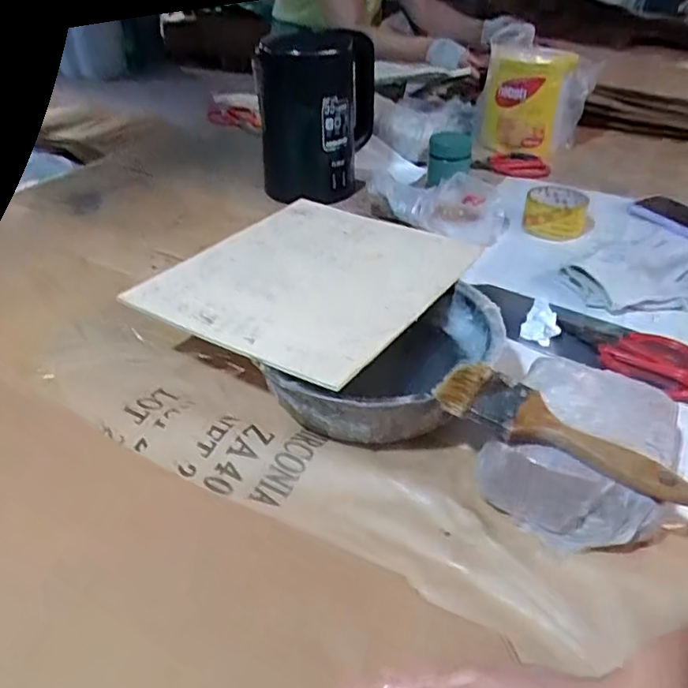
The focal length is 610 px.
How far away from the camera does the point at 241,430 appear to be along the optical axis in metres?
0.511

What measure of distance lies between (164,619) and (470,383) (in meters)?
0.252

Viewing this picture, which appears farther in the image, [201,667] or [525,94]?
[525,94]

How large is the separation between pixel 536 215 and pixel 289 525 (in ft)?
2.002

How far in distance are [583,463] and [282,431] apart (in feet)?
0.776

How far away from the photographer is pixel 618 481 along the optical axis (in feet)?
1.278

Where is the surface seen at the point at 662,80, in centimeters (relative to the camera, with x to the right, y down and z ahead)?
(111.1, -92.1, 211.2)

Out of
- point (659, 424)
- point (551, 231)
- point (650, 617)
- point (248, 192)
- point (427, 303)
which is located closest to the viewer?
point (650, 617)

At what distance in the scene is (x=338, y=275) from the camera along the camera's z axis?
58.8 cm

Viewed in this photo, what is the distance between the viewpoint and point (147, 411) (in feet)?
1.755

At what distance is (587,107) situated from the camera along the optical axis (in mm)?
1326

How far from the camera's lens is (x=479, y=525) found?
433 millimetres

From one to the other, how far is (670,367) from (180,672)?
50.9 centimetres

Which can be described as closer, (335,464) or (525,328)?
(335,464)

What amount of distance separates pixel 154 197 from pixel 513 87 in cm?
77.2

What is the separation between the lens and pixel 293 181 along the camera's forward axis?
3.332 ft

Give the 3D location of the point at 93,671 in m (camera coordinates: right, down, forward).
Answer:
(-0.134, 0.175, 0.324)

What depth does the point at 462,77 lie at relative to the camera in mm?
1640

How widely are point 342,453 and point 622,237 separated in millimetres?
580

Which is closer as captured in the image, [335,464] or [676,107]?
[335,464]

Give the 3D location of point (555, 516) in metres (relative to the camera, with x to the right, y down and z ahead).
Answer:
(0.145, 0.118, 0.415)

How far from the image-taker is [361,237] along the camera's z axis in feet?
2.217

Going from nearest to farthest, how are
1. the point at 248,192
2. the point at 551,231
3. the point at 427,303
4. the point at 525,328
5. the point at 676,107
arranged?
the point at 427,303 → the point at 525,328 → the point at 551,231 → the point at 248,192 → the point at 676,107
